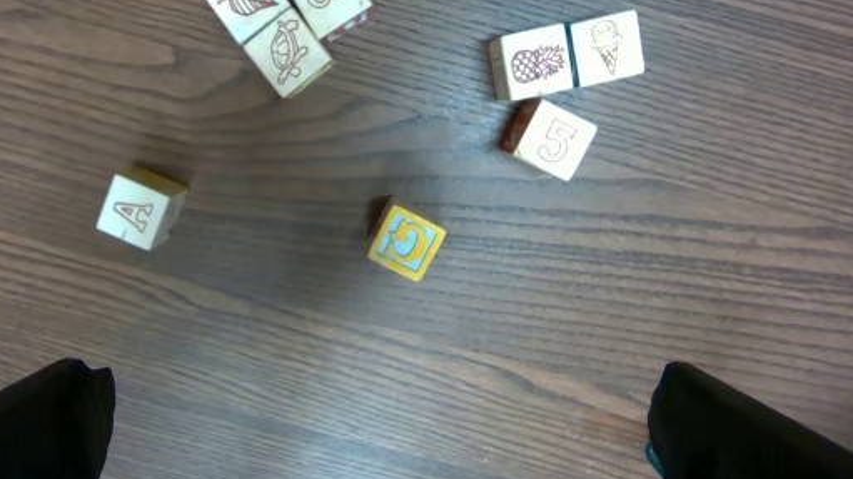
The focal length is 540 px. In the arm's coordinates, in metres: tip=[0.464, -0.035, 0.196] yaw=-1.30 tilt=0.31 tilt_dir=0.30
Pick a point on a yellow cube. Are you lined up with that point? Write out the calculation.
Yellow cube: at (409, 236)
Where the gripper would land: (362, 209)
Error right in the picture ~ 0.023 m
Error up in the picture ~ -0.008 m
Picture right, in the arm's axes = (cos(yaw), sin(yaw)) = (cos(-1.30), sin(-1.30)) = (0.267, -0.964)
Picture up, in the arm's axes = (-sin(yaw), cos(yaw)) = (0.964, 0.267)
Move = error right * picture right + error up * picture up = 0.023 * (0.267, -0.964) + (-0.008) * (0.964, 0.267) = (-0.002, -0.024) m
New position = tip + move = (0.464, -0.035) + (-0.002, -0.024) = (0.462, -0.059) m
Distance to move = sqrt((-0.002)**2 + (-0.024)**2) = 0.024 m
Lined up (within 0.02 m)? 0.024 >= 0.02, so no
